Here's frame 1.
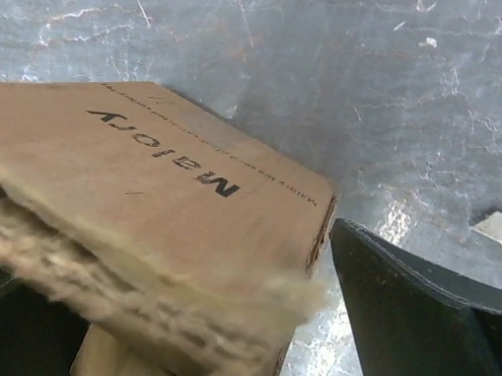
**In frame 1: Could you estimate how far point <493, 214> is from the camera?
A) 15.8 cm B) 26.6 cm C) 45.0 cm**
B)

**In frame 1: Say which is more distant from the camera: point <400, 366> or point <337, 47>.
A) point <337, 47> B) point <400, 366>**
A)

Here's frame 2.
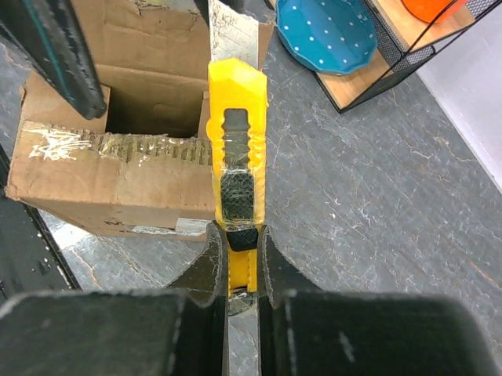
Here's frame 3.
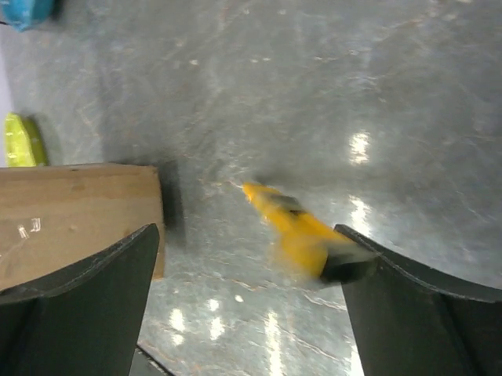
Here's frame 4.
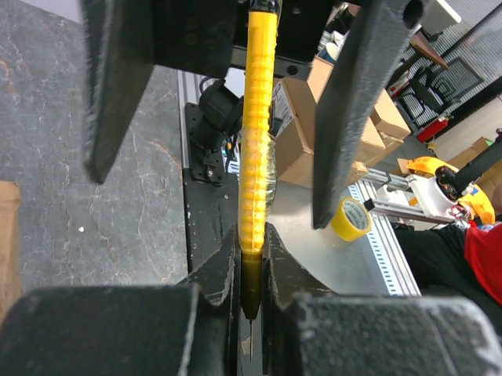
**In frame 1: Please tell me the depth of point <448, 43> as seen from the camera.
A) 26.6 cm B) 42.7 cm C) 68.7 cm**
A)

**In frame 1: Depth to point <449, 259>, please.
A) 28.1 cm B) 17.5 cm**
A)

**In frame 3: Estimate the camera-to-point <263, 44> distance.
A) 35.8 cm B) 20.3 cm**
B)

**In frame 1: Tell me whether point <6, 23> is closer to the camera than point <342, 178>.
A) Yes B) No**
B)

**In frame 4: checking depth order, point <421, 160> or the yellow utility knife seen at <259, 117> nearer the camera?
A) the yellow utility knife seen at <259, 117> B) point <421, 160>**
A)

